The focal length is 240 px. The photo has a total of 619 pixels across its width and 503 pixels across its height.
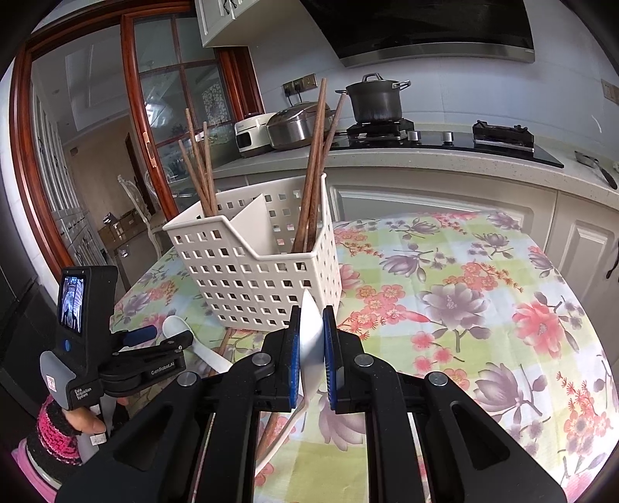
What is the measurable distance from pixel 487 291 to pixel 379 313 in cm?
14.4

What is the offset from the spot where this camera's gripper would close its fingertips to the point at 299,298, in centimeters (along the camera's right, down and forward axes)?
(-1.1, 0.1, 8.2)

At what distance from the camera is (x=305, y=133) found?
994mm

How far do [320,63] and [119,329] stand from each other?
1441 mm

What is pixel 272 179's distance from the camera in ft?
2.989

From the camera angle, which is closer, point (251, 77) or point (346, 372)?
point (346, 372)

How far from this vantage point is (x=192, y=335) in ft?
0.829

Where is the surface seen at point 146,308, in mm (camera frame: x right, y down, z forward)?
(-300, 97, 353)

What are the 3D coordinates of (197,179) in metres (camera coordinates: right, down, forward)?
(-0.136, -0.090, 0.251)

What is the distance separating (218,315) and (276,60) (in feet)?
5.183

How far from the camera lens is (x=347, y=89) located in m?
0.720

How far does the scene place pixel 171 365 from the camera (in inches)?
7.07

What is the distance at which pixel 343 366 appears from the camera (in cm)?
7.8

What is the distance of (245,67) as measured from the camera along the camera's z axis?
1243 mm

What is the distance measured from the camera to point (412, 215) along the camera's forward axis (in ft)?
1.424

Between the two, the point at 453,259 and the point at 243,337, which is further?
the point at 453,259

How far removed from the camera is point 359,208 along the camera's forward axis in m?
0.732

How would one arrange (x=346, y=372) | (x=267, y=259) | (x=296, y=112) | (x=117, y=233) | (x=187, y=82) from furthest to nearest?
(x=117, y=233)
(x=187, y=82)
(x=296, y=112)
(x=267, y=259)
(x=346, y=372)

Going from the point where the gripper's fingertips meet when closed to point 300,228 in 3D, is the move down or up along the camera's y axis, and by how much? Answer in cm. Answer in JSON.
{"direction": "up", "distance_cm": 6.2}

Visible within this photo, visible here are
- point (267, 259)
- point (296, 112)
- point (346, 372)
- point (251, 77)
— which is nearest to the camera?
point (346, 372)

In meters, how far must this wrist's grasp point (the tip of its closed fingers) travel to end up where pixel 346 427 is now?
0.109

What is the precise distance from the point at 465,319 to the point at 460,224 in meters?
0.227

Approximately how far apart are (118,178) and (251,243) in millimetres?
2702

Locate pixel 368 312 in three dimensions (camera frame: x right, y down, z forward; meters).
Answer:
(0.065, 0.064, 0.260)

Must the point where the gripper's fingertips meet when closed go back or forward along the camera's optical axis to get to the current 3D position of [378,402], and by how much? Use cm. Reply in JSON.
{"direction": "back", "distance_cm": 7.1}

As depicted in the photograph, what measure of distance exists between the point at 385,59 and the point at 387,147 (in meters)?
0.595

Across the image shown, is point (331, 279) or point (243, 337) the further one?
point (243, 337)
